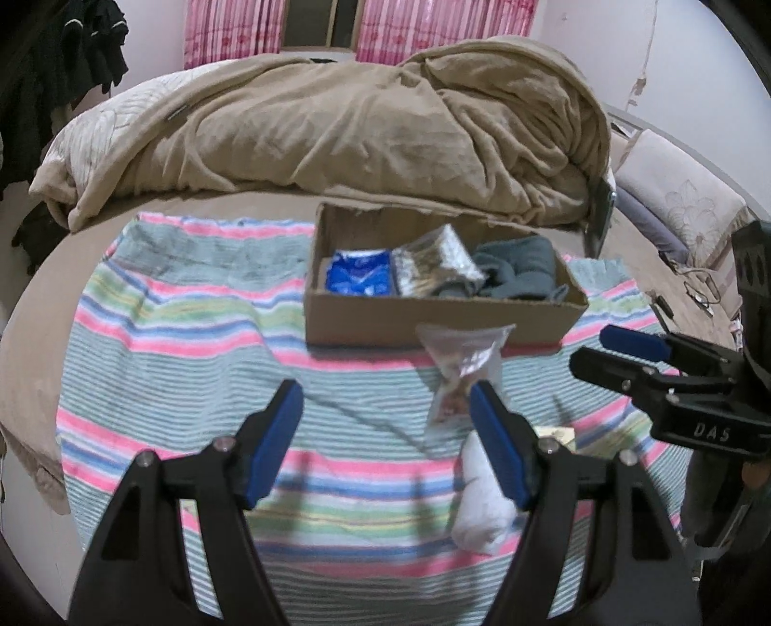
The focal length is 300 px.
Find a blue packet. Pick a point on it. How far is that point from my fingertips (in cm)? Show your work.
Where the fingertips would meet: at (382, 388), depth: about 13.1 cm
Blue packet: at (357, 272), depth: about 26.9 cm
Forward = object depth - fingertip depth = 26.9 - 13.1 = 13.8 cm
Right of the fingertips: about -2.3 cm
Down from the fingertips: about -7.0 cm
Distance = sqrt(forward^2 + right^2 + down^2) = sqrt(13.8^2 + (-2.3)^2 + (-7.0)^2) = 15.6 cm
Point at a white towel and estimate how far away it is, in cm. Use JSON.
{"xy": [485, 514], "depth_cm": 13.6}
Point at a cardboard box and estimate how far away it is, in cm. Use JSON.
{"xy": [336, 320], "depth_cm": 21.1}
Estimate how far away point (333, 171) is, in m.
0.435
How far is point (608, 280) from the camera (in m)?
0.408
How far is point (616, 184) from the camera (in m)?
1.039
